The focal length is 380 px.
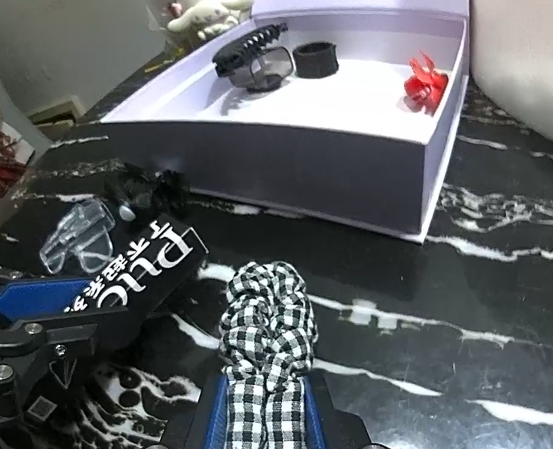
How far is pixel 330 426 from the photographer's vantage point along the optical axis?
83 millimetres

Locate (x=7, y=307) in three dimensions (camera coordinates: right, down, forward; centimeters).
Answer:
(-12.0, 3.2, 13.2)

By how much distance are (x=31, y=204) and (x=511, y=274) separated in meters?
0.395

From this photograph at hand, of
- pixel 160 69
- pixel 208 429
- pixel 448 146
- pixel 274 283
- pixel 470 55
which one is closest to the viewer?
pixel 208 429

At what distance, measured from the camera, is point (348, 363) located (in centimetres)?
14.4

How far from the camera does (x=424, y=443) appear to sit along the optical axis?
4.44 inches

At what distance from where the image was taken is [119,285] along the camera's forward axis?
5.95 inches

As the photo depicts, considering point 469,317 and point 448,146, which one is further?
point 448,146

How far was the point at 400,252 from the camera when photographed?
179 millimetres

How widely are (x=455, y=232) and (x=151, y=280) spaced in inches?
5.94

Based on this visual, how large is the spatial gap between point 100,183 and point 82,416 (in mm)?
209

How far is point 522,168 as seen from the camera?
20.4cm

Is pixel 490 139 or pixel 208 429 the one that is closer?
pixel 208 429

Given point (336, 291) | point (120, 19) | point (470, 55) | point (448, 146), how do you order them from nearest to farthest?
1. point (336, 291)
2. point (448, 146)
3. point (470, 55)
4. point (120, 19)

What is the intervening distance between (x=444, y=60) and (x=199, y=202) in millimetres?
256

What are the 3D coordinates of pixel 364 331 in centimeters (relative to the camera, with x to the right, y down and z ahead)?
(3.8, 4.5, 15.3)

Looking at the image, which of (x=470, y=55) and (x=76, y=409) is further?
(x=470, y=55)

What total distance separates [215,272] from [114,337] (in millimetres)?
70

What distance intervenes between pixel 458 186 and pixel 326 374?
0.136 metres

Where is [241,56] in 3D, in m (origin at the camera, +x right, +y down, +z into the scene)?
(-0.027, -0.136, 0.280)

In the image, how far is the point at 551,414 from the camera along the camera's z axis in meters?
0.105

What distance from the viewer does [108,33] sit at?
0.730 m

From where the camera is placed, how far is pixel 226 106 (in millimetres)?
332
